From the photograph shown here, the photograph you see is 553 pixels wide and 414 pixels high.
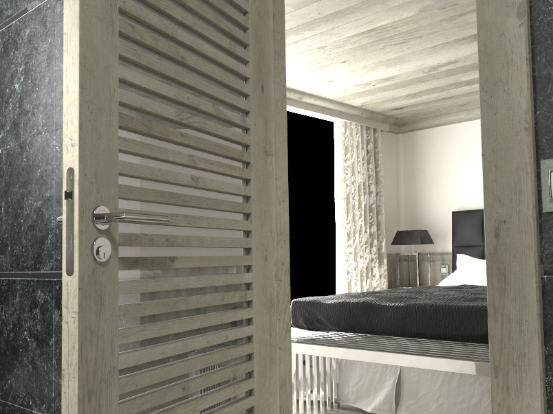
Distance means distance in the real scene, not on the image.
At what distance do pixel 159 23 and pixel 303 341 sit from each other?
2.58 m

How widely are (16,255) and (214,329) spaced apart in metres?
1.08

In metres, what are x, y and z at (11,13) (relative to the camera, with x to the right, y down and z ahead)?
(-1.16, -0.86, 2.84)

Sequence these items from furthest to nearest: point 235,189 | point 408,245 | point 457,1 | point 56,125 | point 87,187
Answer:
point 408,245 > point 457,1 > point 56,125 > point 235,189 > point 87,187

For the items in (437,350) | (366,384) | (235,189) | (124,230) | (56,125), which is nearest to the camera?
(124,230)

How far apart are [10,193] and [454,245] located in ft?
17.2

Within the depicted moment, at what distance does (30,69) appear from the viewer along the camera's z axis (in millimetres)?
2659

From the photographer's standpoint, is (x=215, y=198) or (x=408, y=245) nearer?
(x=215, y=198)

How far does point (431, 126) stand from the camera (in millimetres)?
7288

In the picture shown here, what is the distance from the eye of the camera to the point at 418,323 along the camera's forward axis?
13.0ft

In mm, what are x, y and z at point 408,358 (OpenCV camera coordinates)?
(729, 845, 3259)

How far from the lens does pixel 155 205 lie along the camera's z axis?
1.85 metres

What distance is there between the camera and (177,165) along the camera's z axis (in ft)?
6.41

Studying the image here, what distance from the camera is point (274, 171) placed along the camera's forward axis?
2.51 meters

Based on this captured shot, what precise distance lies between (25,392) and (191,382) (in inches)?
39.5

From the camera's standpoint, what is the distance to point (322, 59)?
511 cm

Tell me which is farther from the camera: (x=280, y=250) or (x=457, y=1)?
(x=457, y=1)

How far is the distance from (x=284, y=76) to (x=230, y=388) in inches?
51.7

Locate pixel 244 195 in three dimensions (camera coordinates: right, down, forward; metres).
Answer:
(-0.12, -0.04, 2.29)

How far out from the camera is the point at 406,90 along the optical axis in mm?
6010

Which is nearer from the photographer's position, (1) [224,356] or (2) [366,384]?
(1) [224,356]

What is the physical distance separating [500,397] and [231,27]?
1575mm

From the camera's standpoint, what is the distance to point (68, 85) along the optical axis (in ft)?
5.22
